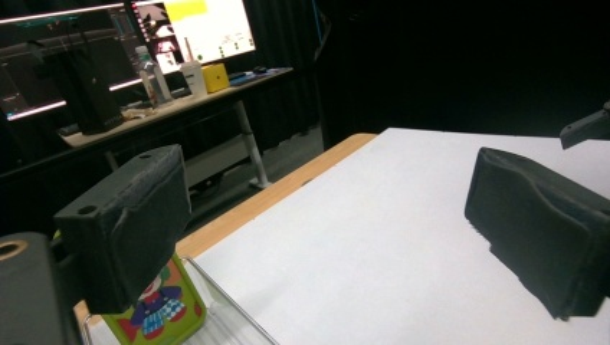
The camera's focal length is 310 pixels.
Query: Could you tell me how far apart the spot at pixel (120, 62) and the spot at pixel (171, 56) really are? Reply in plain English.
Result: Just about 0.24 meters.
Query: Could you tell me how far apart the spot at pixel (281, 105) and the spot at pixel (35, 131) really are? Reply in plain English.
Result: Just about 1.66 meters.
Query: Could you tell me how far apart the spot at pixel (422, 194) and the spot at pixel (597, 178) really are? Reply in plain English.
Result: Just about 0.21 meters.
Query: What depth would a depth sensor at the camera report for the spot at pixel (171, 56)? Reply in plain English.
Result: About 1.56 meters from the camera.
